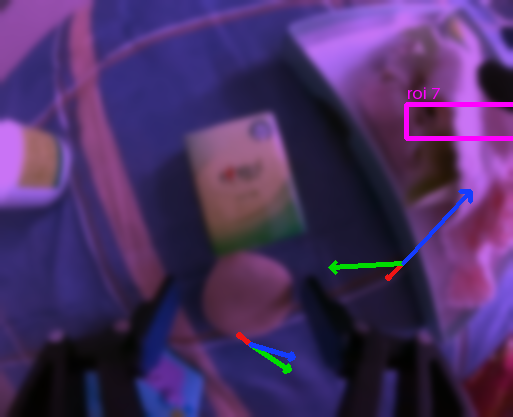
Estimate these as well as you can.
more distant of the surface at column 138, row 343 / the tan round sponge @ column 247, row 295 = the tan round sponge @ column 247, row 295
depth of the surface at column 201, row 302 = 13 centimetres
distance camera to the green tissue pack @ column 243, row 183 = 11 centimetres
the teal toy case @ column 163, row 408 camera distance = 8 centimetres
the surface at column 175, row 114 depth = 13 centimetres
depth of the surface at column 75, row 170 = 13 centimetres
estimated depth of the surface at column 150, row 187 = 13 centimetres
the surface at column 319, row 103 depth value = 13 centimetres
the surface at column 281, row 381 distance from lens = 13 centimetres
